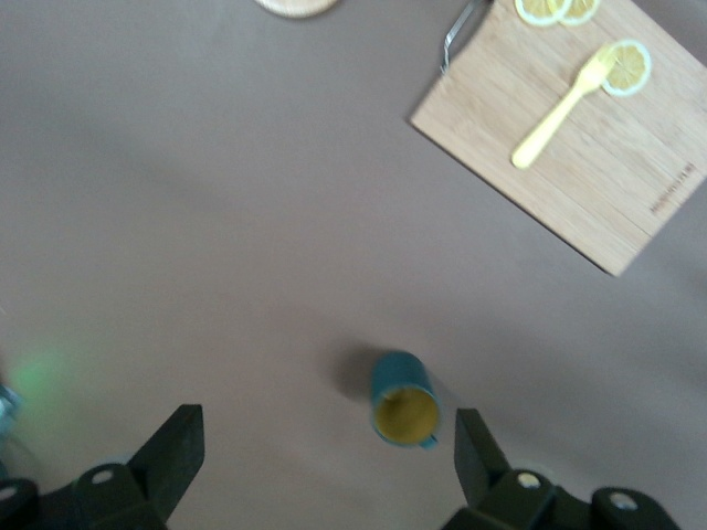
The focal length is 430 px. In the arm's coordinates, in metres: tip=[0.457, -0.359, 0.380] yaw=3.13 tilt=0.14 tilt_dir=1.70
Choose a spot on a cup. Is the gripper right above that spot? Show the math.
Cup: pixel (405, 419)
Where the gripper would land: (342, 248)
Error right in the image: about 0.074 m
Error up in the image: about -0.209 m
Image right, in the arm's axes = (cos(yaw), sin(yaw)) = (cos(3.13), sin(3.13)) = (-1.000, 0.012)
Image up, in the arm's axes = (-sin(yaw), cos(yaw)) = (-0.012, -1.000)
Move = error right * image right + error up * image up = 0.074 * (-1.000, 0.012) + (-0.209) * (-0.012, -1.000) = (-0.071, 0.210) m
New position = tip + move = (0.457, -0.359) + (-0.071, 0.210) = (0.386, -0.149) m
Distance to move = sqrt((-0.071)^2 + 0.210^2) = 0.222 m
Lined up (within 0.02 m)? 0.222 >= 0.02, so no
